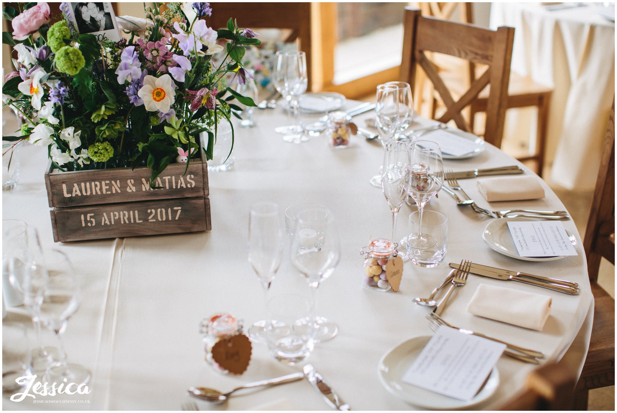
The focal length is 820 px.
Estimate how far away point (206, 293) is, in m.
1.42
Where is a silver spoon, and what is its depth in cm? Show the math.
Location: (224, 396)
Edge pixels: (190, 395), (303, 376)
Span in the image = √((303 - 190)² + (395 - 376)²) = 115 px
True span ≈ 16.7 cm
Depth = focal length · true span / span in the image = 820 · 16.7 / 115 = 119.1 cm
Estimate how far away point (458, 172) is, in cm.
188.5
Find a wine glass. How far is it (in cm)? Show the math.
Location: (265, 252)
Edge pixels: (260, 341), (267, 203)
Span in the image = √((267 - 260)² + (341 - 203)²) = 138 px
True span ≈ 20.5 cm
Depth = focal length · true span / span in the image = 820 · 20.5 / 138 = 121.8 cm
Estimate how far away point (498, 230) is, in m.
1.60
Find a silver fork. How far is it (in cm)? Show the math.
Location: (469, 331)
Edge pixels: (426, 315), (543, 356)
Span in the image = √((543 - 426)² + (356 - 315)²) = 124 px
True span ≈ 20.0 cm
Depth = focal length · true span / span in the image = 820 · 20.0 / 124 = 132.3 cm
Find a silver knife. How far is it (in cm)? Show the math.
Location: (521, 279)
Edge pixels: (450, 265), (577, 292)
Span in the image = √((577 - 450)² + (292 - 265)²) = 130 px
True span ≈ 22.6 cm
Depth = focal length · true span / span in the image = 820 · 22.6 / 130 = 142.6 cm
